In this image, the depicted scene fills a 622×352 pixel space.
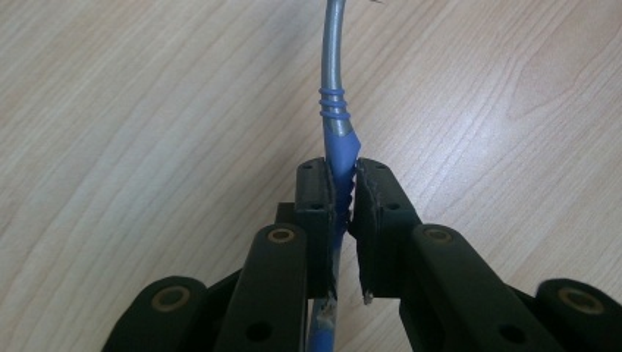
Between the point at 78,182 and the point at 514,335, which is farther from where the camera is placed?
the point at 78,182

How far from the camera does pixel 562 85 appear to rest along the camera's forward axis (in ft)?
0.463

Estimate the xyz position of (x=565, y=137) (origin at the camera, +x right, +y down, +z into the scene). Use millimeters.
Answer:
(115, -17, 141)

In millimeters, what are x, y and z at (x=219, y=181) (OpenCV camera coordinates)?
(-38, 2, 134)

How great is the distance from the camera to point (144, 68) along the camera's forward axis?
0.133 m

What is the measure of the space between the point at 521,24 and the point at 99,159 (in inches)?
7.57

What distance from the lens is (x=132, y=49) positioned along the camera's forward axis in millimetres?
133

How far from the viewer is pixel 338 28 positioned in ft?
0.305

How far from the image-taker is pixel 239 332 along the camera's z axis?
49mm

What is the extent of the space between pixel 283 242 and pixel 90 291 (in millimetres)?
110

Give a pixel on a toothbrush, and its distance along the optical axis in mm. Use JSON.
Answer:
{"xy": [336, 138], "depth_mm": 98}

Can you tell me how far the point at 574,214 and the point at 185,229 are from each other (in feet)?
0.563

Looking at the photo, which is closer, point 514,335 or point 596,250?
point 514,335

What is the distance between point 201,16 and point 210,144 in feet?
0.178

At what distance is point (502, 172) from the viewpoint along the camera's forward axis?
14.0 centimetres

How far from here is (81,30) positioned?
0.432ft

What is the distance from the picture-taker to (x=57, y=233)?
0.431 ft
